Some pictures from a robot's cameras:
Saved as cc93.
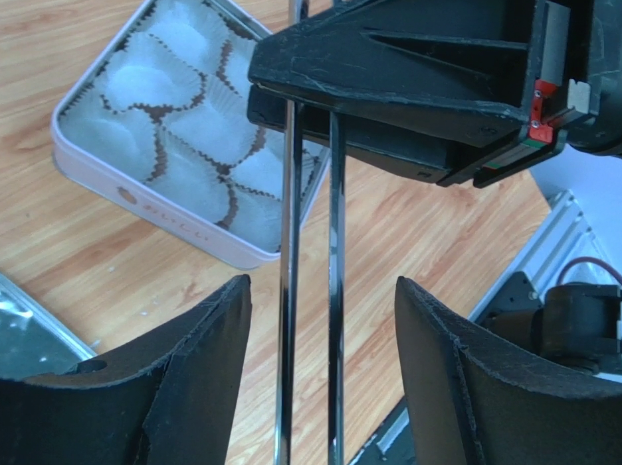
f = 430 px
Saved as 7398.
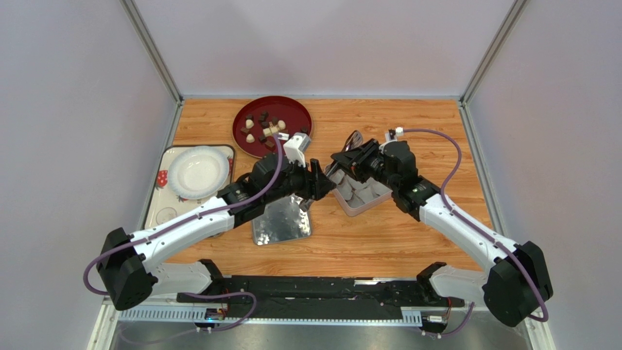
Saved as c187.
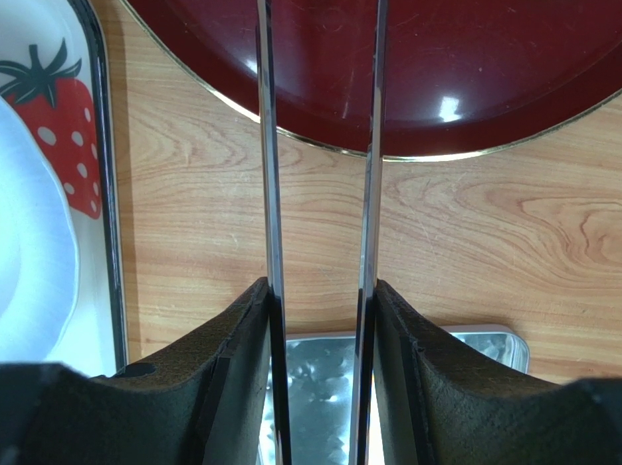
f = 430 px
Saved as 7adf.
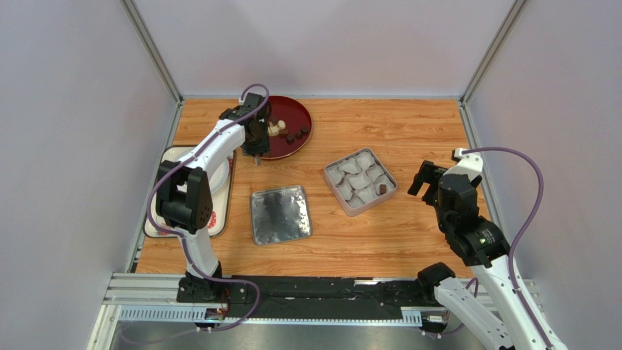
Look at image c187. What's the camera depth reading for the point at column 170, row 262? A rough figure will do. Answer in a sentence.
The camera is 10 inches from the point at column 170, row 262.
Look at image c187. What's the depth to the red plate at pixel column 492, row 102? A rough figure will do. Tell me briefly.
Estimated at 8 inches.
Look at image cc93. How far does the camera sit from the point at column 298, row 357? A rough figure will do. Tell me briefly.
Roughly 15 inches.
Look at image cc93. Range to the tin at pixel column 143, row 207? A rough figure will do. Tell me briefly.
13 inches or so.
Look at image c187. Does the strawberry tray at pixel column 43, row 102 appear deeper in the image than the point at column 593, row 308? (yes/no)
no
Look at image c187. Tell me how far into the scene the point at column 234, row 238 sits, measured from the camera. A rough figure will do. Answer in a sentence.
It's 10 inches away.
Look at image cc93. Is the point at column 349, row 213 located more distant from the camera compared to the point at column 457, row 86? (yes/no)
yes
